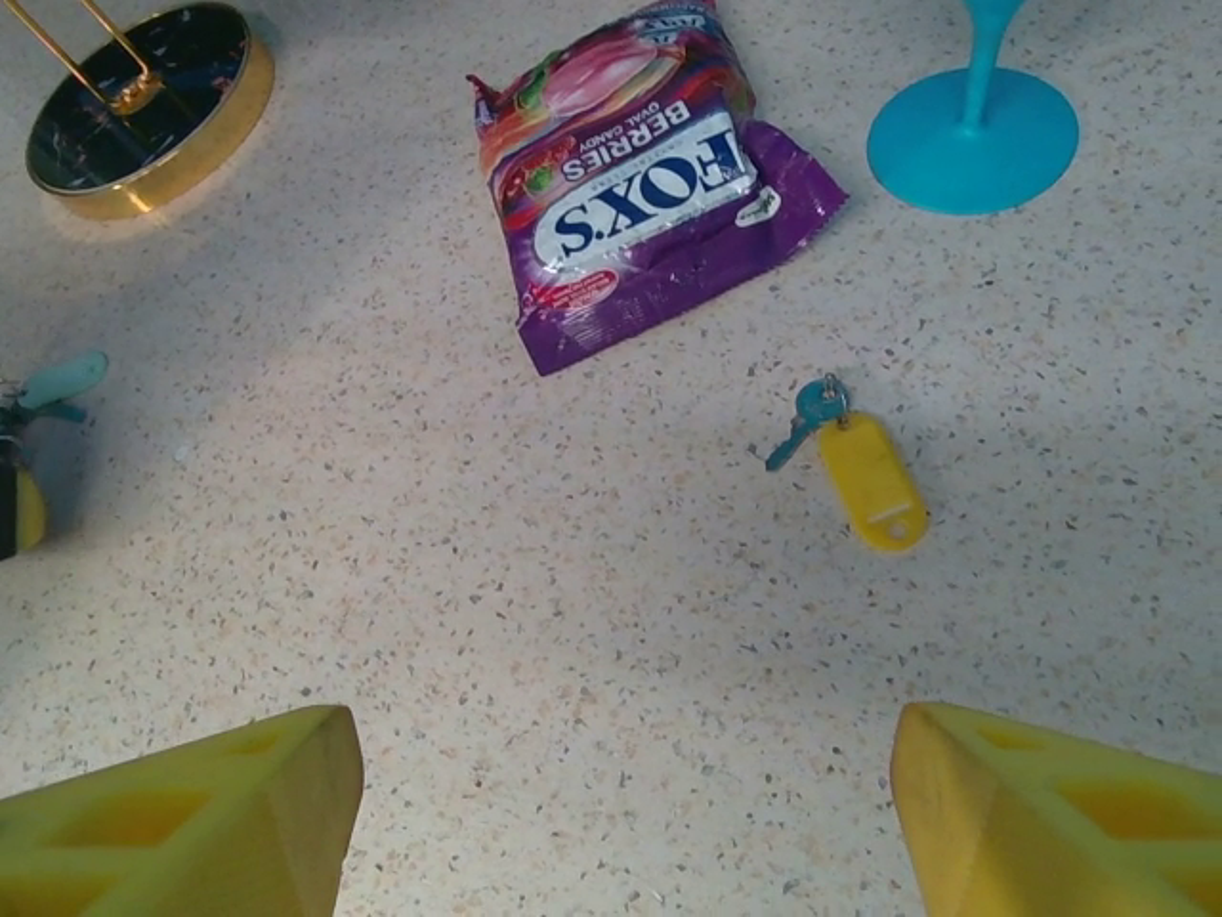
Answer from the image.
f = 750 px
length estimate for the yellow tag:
1.8 inches
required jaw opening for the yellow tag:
0.8 inches
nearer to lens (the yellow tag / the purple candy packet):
The yellow tag
